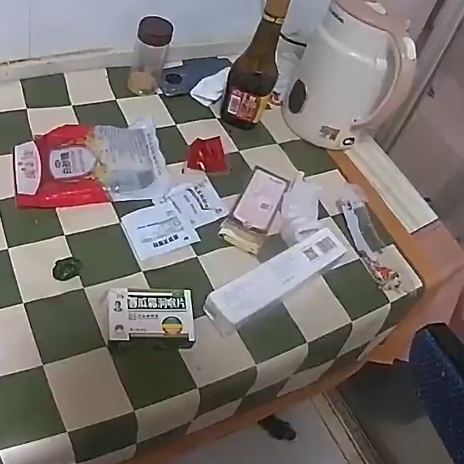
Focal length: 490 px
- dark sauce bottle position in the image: (253, 67)
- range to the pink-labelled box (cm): 63
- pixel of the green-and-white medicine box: (152, 318)
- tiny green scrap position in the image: (67, 267)
